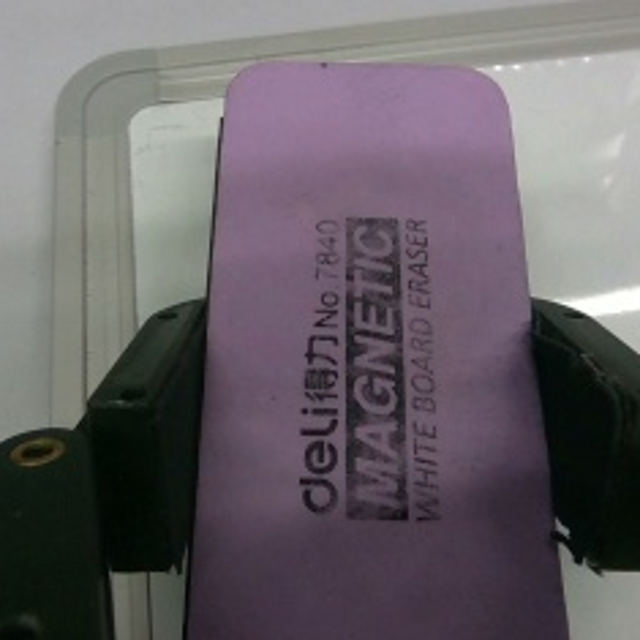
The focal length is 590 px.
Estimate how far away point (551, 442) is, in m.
0.080
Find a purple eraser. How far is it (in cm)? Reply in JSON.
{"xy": [374, 548], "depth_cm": 7.5}
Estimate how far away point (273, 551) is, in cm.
7.5
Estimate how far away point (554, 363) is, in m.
0.079
